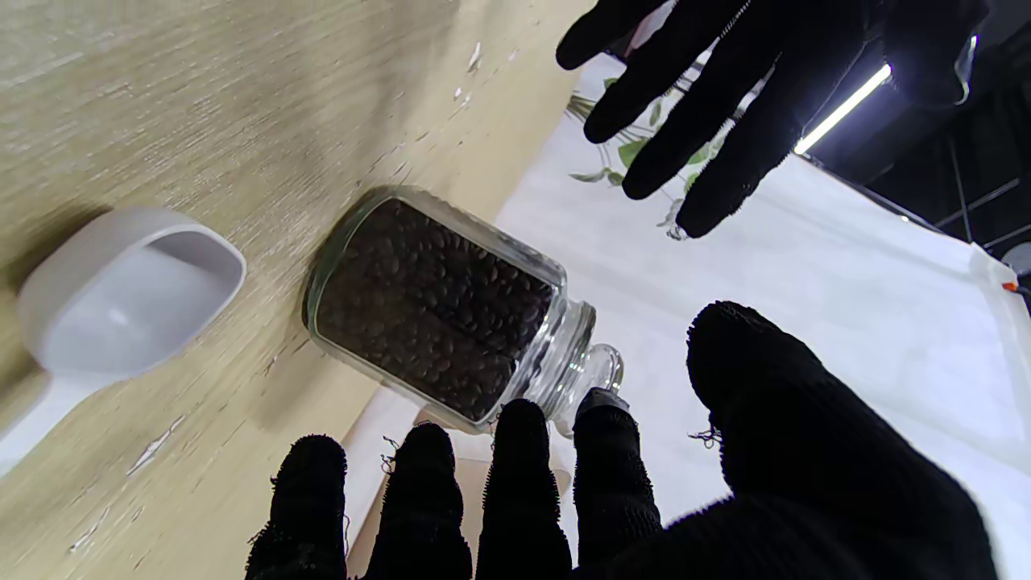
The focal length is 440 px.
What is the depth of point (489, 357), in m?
0.227
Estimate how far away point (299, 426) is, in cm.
34.6
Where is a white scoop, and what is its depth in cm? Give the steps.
Pixel: (122, 297)
Opposite edges: (44, 258), (129, 378)
Size in the image = sqrt((129 - 44)^2 + (378 - 258)^2) = 147 px
Real size ≈ 3.6 cm
Depth = focal length * real size / size in the image = 440 * 3.6 / 147 = 10.8 cm
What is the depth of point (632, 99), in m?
0.209
